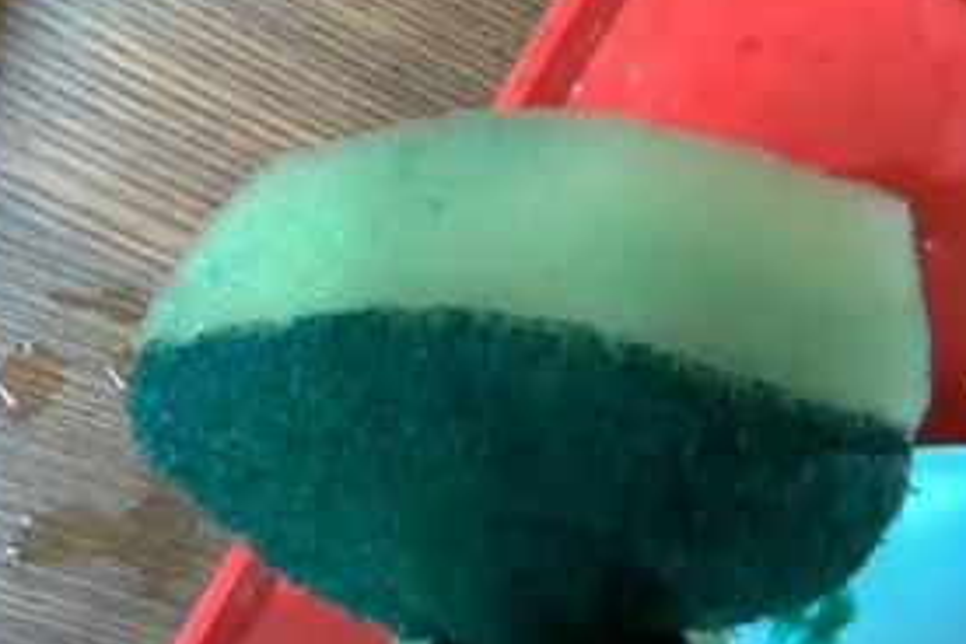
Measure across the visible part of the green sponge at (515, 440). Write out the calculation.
Physical size ≈ 3.8 cm
Endpoints: (452, 636), (619, 119)
Size in pixels = √((619 − 452)² + (636 − 119)²) = 543 px
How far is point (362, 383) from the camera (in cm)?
7.4
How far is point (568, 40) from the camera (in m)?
0.203
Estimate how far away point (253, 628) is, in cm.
22.3
